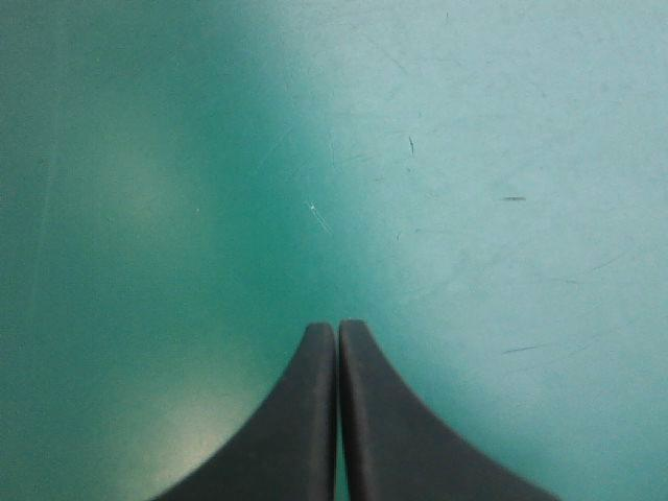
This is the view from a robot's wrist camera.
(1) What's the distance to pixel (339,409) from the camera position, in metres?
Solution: 0.104 m
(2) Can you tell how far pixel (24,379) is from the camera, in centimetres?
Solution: 22.0 cm
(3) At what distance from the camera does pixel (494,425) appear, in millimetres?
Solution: 188 mm
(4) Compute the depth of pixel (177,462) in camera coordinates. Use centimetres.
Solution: 20.1 cm
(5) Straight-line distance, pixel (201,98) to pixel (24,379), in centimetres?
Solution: 14.5 cm
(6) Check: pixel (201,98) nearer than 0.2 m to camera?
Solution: nope
